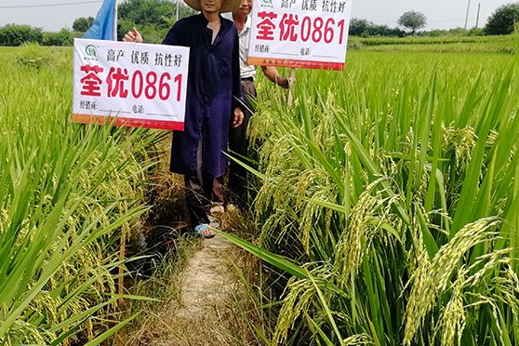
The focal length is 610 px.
What's the range from the camera to the man wearing straw hat at <206, 92>, in m?
About 4.12 m
Who's farther from the camera here, the black trousers at <241, 147> or the white advertising sign at <129, 84>?
The black trousers
Give me the longest visible dimension of the black trousers at <241, 147>. (in m)
About 0.98 m
Let's figure out how wide the white advertising sign at <129, 84> is. (in m)
About 0.71 m
What's the length of the vector from the man in white shirt at <246, 93> to the black trousers at <241, 147>, in m?
About 0.42 m
